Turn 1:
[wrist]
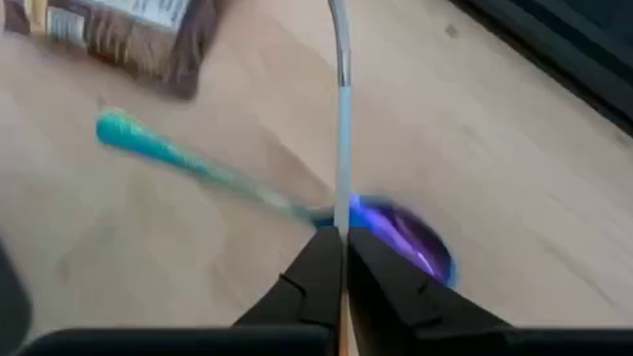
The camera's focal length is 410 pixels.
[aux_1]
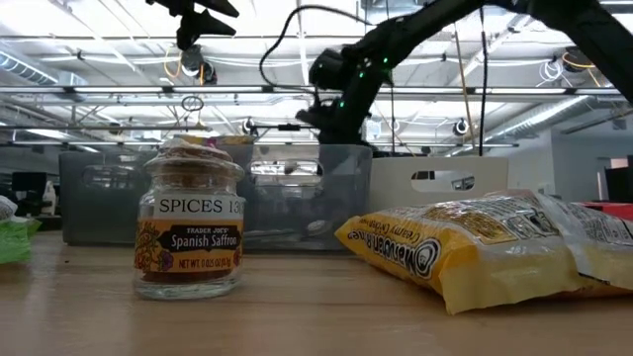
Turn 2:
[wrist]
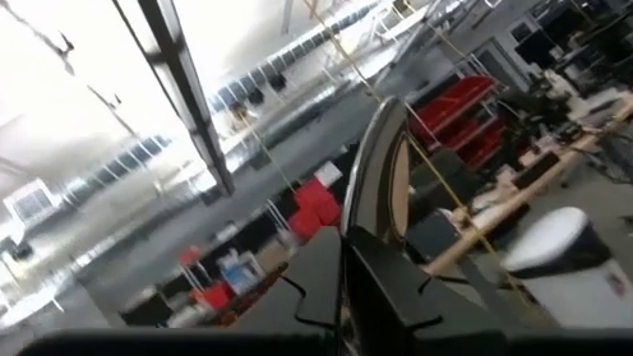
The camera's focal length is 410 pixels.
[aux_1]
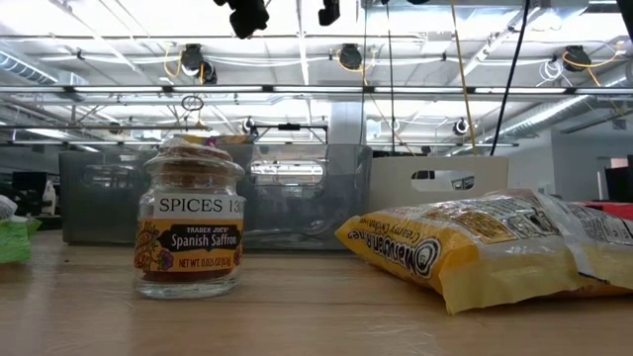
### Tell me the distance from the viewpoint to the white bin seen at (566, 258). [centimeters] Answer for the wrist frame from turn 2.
Approximately 176.8 centimeters

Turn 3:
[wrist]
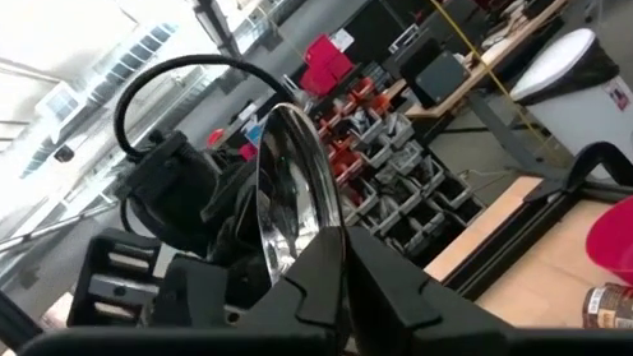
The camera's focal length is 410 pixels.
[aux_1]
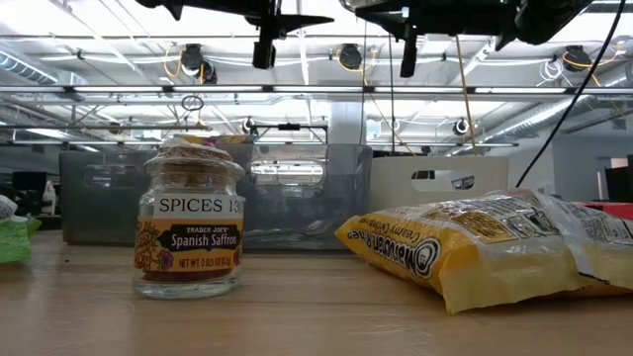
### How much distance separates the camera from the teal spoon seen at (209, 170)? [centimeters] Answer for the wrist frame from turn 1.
Approximately 22.2 centimeters

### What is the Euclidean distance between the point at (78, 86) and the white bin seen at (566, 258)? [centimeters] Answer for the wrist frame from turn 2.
Approximately 321.5 centimeters

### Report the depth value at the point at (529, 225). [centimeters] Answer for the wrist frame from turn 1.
Approximately 19.6 centimeters

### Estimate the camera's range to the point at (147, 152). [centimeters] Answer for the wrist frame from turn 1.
Approximately 22.9 centimeters

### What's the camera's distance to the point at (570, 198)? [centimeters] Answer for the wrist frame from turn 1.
Approximately 19.4 centimeters

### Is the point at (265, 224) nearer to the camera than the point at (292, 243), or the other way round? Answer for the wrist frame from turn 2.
The point at (292, 243)

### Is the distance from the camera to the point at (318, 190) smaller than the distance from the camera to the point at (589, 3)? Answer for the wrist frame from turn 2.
Yes

